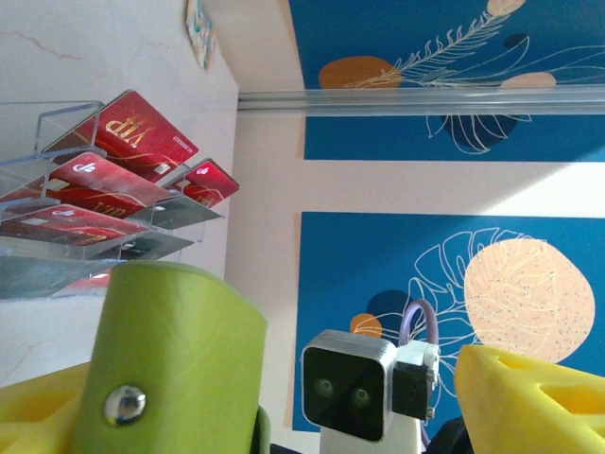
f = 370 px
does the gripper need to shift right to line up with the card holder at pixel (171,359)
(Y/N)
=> N
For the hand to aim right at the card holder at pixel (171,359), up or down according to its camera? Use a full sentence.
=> Pointing the TCP at the card holder at pixel (171,359) means moving it in the image up.
